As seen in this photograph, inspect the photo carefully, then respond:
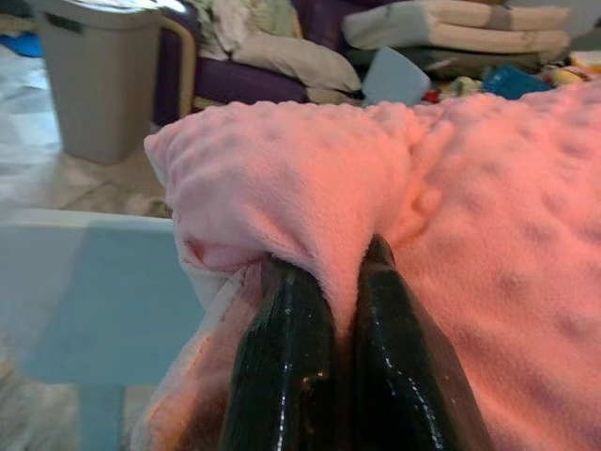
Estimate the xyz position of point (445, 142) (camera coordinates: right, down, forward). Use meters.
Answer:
(0.050, -0.030, 0.138)

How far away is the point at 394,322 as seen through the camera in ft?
0.206

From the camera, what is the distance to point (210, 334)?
8.9 cm

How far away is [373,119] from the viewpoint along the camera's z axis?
147mm

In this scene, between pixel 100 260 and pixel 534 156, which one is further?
pixel 100 260

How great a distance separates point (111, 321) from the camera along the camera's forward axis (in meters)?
0.377

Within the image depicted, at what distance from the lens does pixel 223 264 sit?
112mm

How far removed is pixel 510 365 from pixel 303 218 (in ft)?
0.172

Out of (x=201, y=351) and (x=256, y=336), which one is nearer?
(x=256, y=336)

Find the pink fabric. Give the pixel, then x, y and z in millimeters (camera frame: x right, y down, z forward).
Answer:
(469, 188), at (48, -11, 113)

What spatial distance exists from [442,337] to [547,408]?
0.030m

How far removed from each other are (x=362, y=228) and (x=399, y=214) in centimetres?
3.4

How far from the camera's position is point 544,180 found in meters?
0.112

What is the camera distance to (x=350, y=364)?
67 millimetres

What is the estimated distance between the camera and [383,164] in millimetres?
107

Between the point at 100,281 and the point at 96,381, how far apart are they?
0.135 meters

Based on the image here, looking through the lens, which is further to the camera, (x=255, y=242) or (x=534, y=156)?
(x=534, y=156)

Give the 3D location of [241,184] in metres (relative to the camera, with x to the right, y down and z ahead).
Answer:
(-0.016, -0.010, 0.095)
